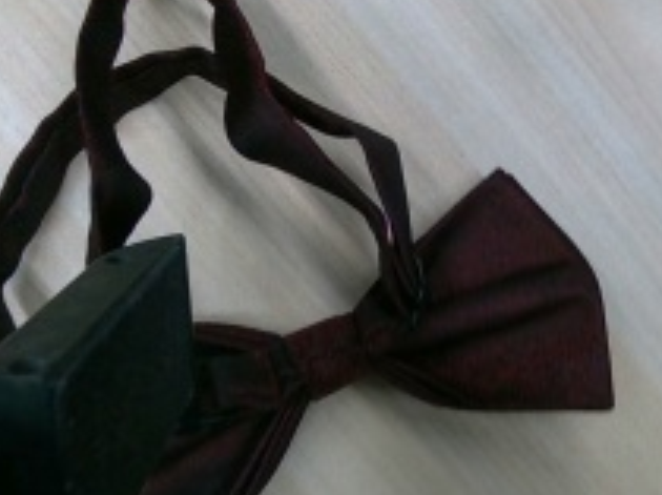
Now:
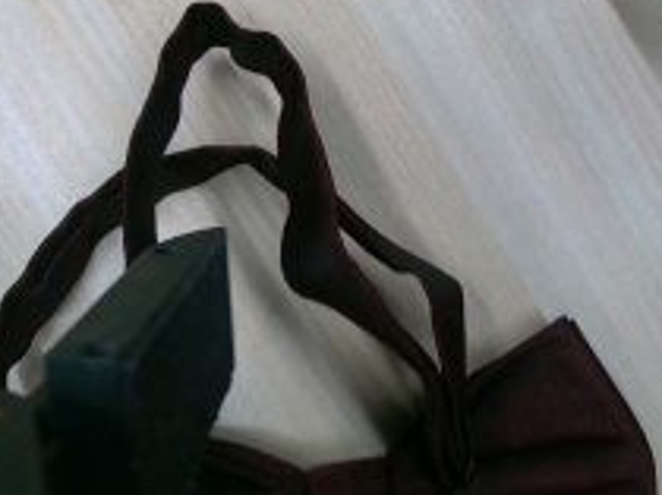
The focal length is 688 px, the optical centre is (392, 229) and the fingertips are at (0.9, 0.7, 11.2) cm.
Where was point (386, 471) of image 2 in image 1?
[353, 321]
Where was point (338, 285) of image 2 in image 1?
[282, 146]
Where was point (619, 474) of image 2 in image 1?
[566, 292]
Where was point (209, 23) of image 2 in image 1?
out of view
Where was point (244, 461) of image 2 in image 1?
[225, 334]
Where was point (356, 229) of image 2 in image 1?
[290, 101]
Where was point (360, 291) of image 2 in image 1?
[303, 151]
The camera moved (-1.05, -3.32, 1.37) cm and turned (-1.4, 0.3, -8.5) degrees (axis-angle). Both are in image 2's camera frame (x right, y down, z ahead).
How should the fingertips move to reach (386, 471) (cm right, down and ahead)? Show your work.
In image 1: (353, 321)
Lens distortion: small
Without the rotation = (353, 321) rotated by (1.4, -0.3, 8.5) degrees = (338, 297)
Disparity in y = 297 − 471 = -174 px
Pixels from centre = 297 − 229 = 68 px
Depth = (focal length × move down − pixels from centre × move ahead) ÷ disparity = (688 × (-3.32) − 68 × 1.37) ÷ (-174) = (-2284.16 − 93.16) ÷ (-174) = -2377.32 ÷ (-174) = 13.7 cm
Right of the camera = (x − centre x) × depth ÷ focal length = (386 − 392) × 13.7 ÷ 688 = -0.1 cm
Down from the camera = (y − centre y) × depth ÷ focal length = (471 − 229) × 13.7 ÷ 688 = 4.8 cm
From the fingertips = (right, down, depth) − fingertips = (-0.1, 4.8, 13.7) − (0.9, 0.7, 11.2) = (-1.0, 4.1, 2.5) cm
Between the fingers? no
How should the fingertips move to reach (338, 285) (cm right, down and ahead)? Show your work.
In image 1: (282, 146)
Lens distortion: small
Without the rotation = (282, 146) rotated by (1.4, -0.3, 8.5) degrees = (293, 113)
Disparity in y = 113 − 285 = -172 px
Pixels from centre = 113 − 229 = -116 px
Depth = (focal length × move down − pixels from centre × move ahead) ÷ disparity = (688 × (-3.32) − (-116) × 1.37) ÷ (-172) = (-2284.16 − (-158.92)) ÷ (-172) = -2125.24 ÷ (-172) = 12.4 cm
Right of the camera = (x − centre x) × depth ÷ focal length = (338 − 392) × 12.4 ÷ 688 = -1.0 cm
Down from the camera = (y − centre y) × depth ÷ focal length = (285 − 229) × 12.4 ÷ 688 = 1.0 cm
From the fingertips = (right, down, depth) − fingertips = (-1.0, 1.0, 12.4) − (0.9, 0.7, 11.2) = (-1.9, 0.3, 1.2) cm
Between the fingers? maybe
